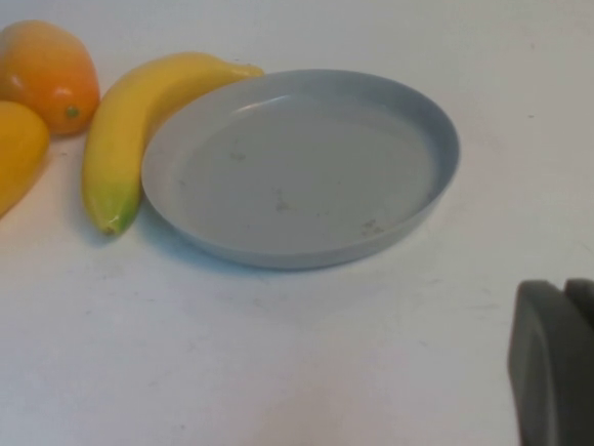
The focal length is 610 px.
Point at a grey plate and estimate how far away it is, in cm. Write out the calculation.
Position in the image: (299, 168)
Edge pixels: (142, 169), (455, 169)
Span in the image = 455 − 142 = 313 px
True span ≈ 17.8 cm
Distance from the camera = focal length × true span / span in the image = 610 × 17.8 / 313 = 34.7 cm
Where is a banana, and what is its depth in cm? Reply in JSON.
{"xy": [167, 82], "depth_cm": 40.5}
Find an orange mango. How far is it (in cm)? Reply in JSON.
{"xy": [48, 76], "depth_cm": 39.0}
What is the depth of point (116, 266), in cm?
31.7
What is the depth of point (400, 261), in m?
0.31
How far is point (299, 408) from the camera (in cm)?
25.0
